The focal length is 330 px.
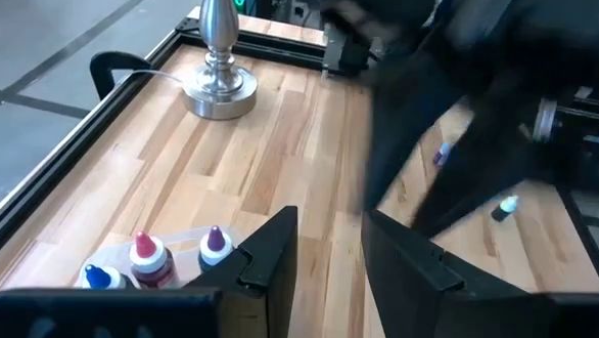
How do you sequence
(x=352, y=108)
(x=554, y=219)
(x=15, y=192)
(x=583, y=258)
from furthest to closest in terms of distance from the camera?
(x=352, y=108) → (x=554, y=219) → (x=583, y=258) → (x=15, y=192)

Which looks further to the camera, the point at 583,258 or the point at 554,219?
the point at 554,219

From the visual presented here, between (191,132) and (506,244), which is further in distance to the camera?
(191,132)

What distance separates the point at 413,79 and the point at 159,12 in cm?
297.6

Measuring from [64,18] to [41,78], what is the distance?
32.38 inches

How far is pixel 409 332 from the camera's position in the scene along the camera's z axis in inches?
2.86

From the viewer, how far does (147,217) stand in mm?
421

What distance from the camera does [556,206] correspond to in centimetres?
52.5

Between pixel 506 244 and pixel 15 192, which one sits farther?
pixel 506 244

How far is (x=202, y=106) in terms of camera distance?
0.547 m

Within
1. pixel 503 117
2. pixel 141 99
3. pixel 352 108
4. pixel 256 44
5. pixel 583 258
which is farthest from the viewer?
pixel 256 44

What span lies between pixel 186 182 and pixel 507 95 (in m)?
0.403

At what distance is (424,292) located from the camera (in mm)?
65

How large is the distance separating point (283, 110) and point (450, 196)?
17.89 inches

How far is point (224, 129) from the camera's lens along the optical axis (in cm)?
54.9

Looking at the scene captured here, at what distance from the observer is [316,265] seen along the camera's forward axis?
405 millimetres

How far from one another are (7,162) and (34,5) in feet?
5.750

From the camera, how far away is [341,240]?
1.427 feet

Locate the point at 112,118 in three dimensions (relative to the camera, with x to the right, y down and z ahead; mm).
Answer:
(-297, -81, 530)

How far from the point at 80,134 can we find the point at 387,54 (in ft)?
1.566

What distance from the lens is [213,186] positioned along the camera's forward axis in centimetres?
46.6

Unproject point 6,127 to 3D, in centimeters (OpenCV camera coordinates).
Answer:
(-139.7, -19.8, 159.0)

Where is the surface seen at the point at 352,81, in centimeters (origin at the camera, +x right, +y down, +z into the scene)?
(11.2, -18.7, 70.4)
